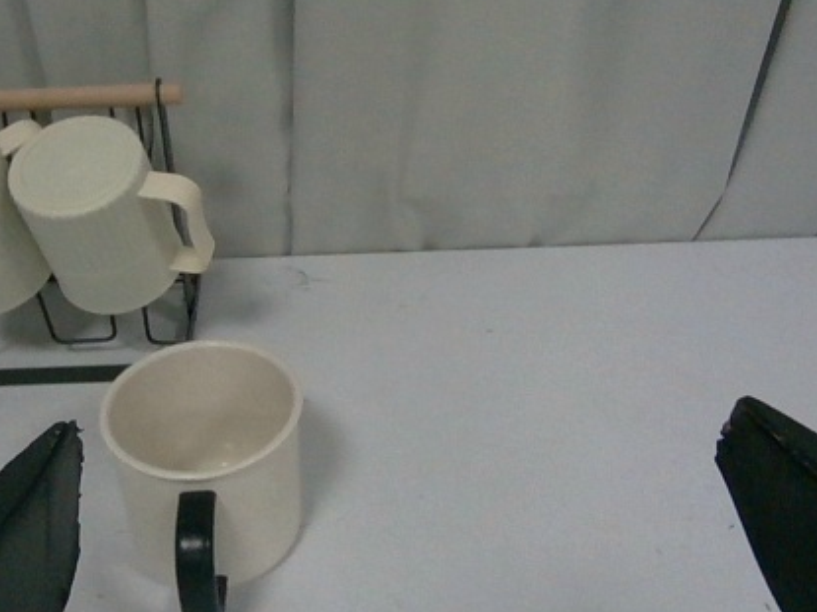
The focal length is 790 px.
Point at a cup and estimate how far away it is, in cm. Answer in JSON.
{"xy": [201, 447], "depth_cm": 44.0}
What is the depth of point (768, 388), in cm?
49.5
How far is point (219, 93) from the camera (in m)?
0.537
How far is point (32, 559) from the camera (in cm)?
8.5
